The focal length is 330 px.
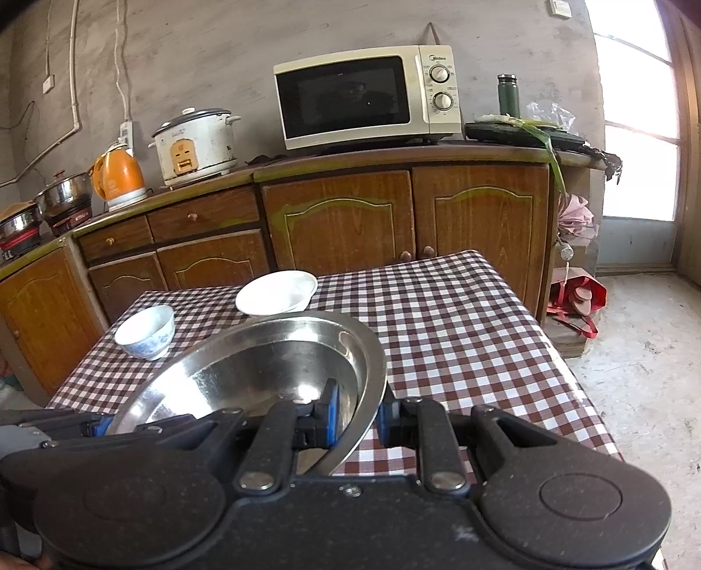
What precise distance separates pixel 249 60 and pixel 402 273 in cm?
105.3

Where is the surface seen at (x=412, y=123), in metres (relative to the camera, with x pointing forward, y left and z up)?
(0.714, -0.153, 0.458)

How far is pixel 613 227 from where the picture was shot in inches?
51.49

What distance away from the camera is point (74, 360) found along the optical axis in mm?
935

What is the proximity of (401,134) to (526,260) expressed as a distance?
0.469 meters

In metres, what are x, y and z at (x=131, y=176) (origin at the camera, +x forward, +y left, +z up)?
(0.892, 0.779, 0.465)

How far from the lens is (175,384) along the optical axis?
6.96 inches

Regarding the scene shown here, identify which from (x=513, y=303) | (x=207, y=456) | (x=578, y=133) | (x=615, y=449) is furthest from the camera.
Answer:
(x=578, y=133)

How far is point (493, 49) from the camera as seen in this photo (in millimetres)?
866

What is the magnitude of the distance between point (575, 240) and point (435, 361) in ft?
2.639

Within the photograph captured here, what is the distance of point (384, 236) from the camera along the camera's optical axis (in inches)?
31.46

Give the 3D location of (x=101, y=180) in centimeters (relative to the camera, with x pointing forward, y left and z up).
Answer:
(87.8, 92.5, 46.9)

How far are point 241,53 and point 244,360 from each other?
1323mm

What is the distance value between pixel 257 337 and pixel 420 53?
79.9 centimetres

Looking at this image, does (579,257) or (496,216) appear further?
(579,257)

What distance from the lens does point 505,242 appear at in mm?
775

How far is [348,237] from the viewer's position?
807 mm

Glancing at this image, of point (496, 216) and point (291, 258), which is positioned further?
point (291, 258)

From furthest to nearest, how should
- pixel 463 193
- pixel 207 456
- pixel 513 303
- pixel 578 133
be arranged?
pixel 578 133 → pixel 463 193 → pixel 513 303 → pixel 207 456

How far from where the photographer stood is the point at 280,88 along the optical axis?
689 millimetres

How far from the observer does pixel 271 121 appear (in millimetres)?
1085

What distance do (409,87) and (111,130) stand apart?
1.395m

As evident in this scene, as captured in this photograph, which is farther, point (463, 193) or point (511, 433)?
point (463, 193)
